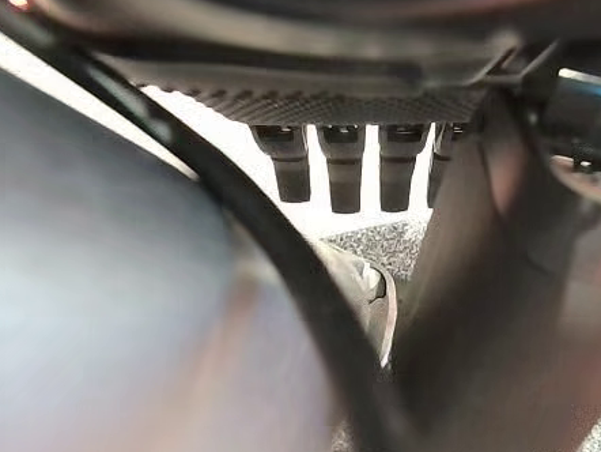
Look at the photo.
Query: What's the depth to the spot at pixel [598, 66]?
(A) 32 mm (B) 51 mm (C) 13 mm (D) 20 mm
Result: B
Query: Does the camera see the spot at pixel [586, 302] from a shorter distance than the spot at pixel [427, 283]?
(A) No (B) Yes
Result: B
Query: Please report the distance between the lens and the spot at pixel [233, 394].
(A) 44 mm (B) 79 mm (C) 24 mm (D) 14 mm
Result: B
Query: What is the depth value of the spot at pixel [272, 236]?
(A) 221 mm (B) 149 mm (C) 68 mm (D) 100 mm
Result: C
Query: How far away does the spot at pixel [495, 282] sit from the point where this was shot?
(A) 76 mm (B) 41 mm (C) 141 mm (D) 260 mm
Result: A
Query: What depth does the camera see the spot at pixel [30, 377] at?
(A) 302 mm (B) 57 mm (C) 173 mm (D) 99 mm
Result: B
